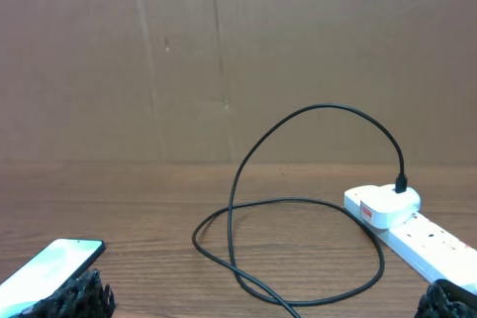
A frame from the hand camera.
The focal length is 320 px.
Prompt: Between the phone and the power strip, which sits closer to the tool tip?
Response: power strip

